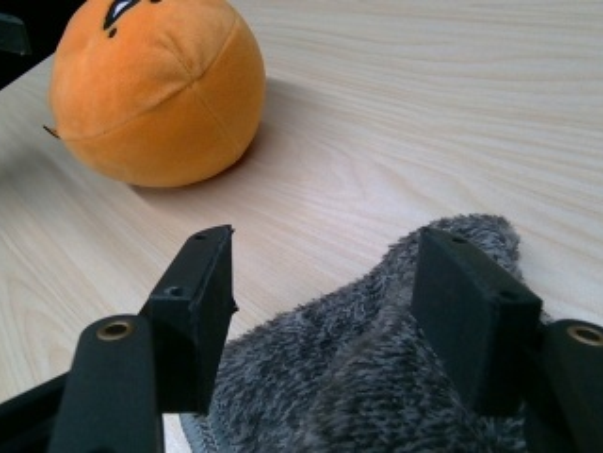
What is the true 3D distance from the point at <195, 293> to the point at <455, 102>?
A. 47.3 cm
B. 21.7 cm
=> B
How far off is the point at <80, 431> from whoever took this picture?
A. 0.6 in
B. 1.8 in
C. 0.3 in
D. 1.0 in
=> B
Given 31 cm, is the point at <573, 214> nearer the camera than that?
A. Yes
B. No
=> A
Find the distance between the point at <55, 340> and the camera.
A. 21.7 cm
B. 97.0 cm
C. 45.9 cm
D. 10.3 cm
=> A
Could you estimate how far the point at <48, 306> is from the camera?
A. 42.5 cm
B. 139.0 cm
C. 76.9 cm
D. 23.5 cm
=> D
